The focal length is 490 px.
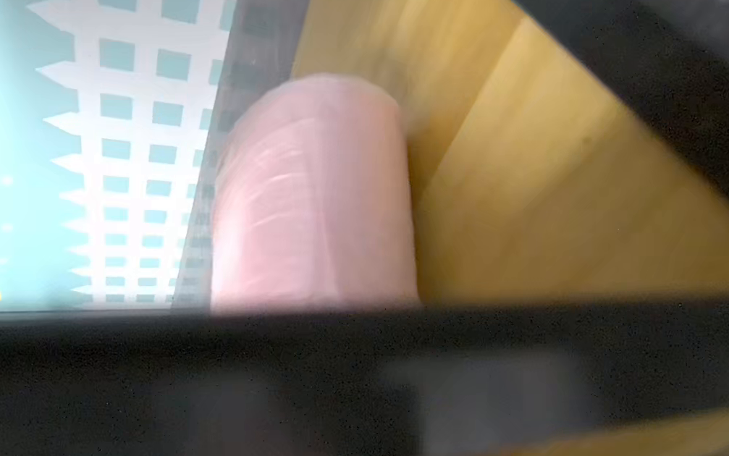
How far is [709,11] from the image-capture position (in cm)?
8.7

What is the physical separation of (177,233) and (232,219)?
614 mm

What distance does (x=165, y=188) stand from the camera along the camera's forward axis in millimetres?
600

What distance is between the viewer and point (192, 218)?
23.32 inches

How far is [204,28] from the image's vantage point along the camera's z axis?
449mm

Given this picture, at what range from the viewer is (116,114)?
496 millimetres

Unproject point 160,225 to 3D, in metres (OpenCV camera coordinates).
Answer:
(-0.291, -0.003, 0.658)

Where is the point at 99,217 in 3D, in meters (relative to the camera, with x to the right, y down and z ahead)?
(-0.355, -0.013, 0.612)

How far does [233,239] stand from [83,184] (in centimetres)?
54.8

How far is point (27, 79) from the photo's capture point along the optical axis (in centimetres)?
43.8

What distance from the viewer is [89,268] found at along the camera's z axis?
69.7 centimetres

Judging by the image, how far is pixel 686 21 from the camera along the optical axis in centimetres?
9.0

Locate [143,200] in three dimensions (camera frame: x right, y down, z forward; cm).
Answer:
(-28.9, -3.3, 60.6)

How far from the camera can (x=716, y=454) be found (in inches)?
3.08
